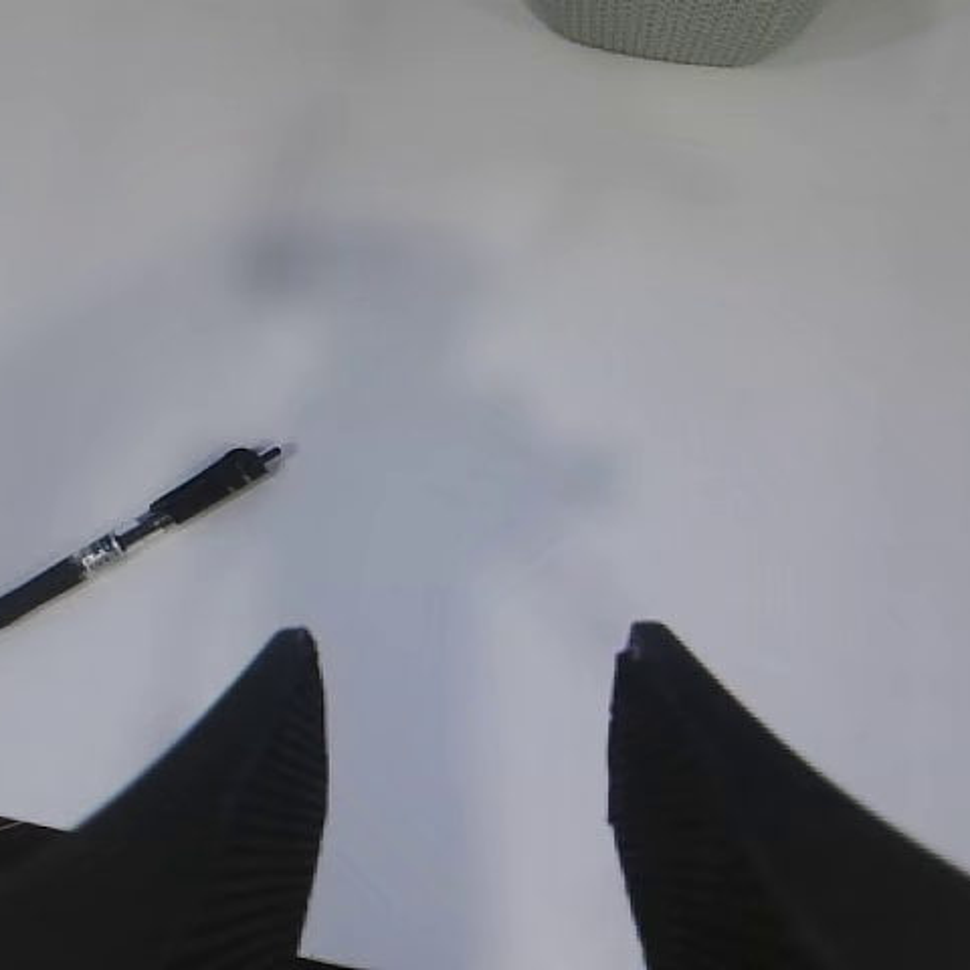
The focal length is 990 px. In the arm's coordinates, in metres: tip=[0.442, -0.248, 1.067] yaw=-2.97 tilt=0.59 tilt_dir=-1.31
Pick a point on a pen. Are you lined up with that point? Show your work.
Pen: pixel (245, 465)
Spot straight below the gripper: (488, 625)
Offset right in the image ~ -0.101 m
Offset up in the image ~ 0.066 m
Image right, in the arm's axes = (cos(yaw), sin(yaw)) = (cos(-2.97), sin(-2.97)) = (-0.985, -0.171)
Image up, in the arm's axes = (-sin(yaw), cos(yaw)) = (0.171, -0.985)
Move = offset right * image right + offset up * image up = -0.101 * (-0.985, -0.171) + 0.066 * (0.171, -0.985) = (0.111, -0.048) m
Goal = tip + move = (0.442, -0.248) + (0.111, -0.048) = (0.553, -0.296) m
Distance to move = sqrt(0.111**2 + (-0.048)**2) = 0.121 m
Lined up (within 0.02 m)? 0.121 >= 0.02, so no
